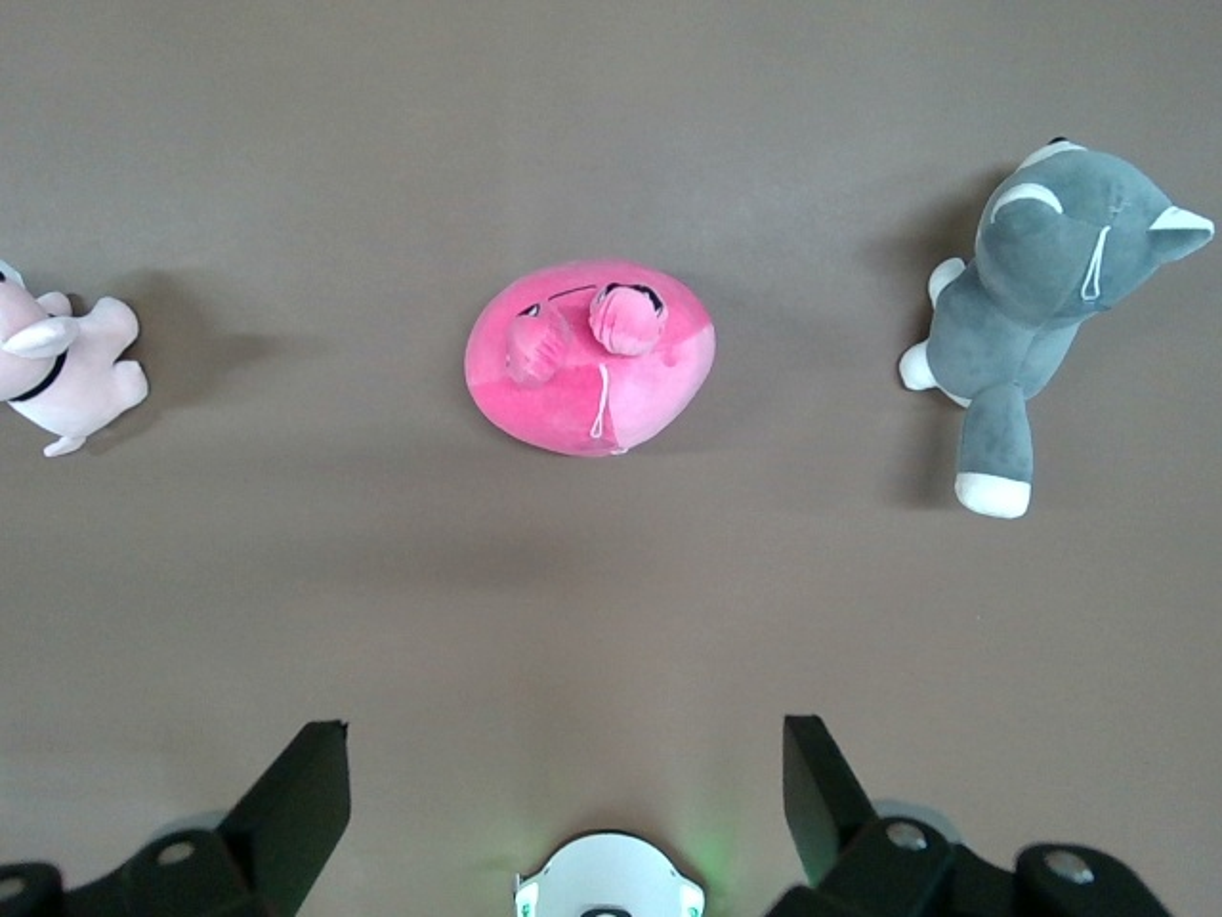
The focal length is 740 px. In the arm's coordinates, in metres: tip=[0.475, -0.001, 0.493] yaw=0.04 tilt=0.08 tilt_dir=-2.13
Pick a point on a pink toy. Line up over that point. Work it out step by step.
Pink toy: pixel (587, 354)
Going straight down, the gripper lands at: (619, 445)
Offset right in the image ≈ -0.018 m
Offset up in the image ≈ 0.070 m
Image right, in the arm's axes = (cos(yaw), sin(yaw)) = (cos(0.04), sin(0.04)) = (0.999, 0.040)
Image up, in the arm's axes = (-sin(yaw), cos(yaw)) = (-0.040, 0.999)
Move = offset right · image right + offset up · image up = -0.018 · (0.999, 0.040) + 0.070 · (-0.040, 0.999) = (-0.021, 0.069) m
Goal = tip + move = (0.475, -0.001) + (-0.021, 0.069) = (0.454, 0.068) m
Distance to move = √((-0.021)² + 0.069²) = 0.072 m
Already lined up (within 0.02 m)? 0.072 ≥ 0.02, so no
